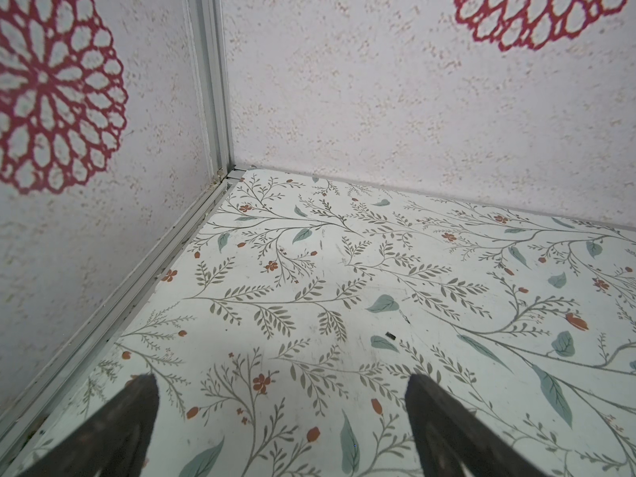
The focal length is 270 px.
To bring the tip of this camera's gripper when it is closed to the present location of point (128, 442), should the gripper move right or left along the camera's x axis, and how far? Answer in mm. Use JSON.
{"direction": "left", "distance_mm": 41}

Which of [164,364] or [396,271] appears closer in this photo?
[164,364]

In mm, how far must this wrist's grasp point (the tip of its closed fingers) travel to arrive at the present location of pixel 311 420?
116

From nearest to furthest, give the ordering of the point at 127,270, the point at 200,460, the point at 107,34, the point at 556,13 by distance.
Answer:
the point at 200,460 → the point at 107,34 → the point at 127,270 → the point at 556,13

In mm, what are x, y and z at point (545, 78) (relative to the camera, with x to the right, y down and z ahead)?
(269, -180, 363)

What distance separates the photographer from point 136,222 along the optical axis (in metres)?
0.310

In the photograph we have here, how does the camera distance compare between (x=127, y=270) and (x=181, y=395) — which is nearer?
(x=181, y=395)

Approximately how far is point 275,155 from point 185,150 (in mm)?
151

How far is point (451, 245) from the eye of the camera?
13.56 inches

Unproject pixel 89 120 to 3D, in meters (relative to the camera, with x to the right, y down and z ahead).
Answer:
(-0.219, -0.106, 0.227)

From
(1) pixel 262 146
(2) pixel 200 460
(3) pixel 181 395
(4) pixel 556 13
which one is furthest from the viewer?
(1) pixel 262 146

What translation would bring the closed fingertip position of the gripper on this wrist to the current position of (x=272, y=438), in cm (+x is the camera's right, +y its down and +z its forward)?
(-1.7, 7.4, 8.3)

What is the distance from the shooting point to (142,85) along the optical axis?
0.282 meters

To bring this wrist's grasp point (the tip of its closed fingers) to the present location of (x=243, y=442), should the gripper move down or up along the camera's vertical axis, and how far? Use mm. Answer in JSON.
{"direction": "down", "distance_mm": 75}

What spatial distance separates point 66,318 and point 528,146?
1.956ft

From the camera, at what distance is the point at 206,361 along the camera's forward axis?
0.204 metres

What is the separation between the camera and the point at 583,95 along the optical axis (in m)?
0.369

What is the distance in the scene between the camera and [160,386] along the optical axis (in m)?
0.186

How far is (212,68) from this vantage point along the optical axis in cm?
37.8

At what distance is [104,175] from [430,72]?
41.1cm

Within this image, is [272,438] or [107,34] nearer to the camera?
[272,438]

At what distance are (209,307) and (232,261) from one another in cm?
5.8

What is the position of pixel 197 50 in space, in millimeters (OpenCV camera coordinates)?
(-171, -248, 354)

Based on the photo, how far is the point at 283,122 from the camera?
434 mm

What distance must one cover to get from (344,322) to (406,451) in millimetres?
92

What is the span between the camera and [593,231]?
1.288ft

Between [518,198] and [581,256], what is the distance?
12.5cm
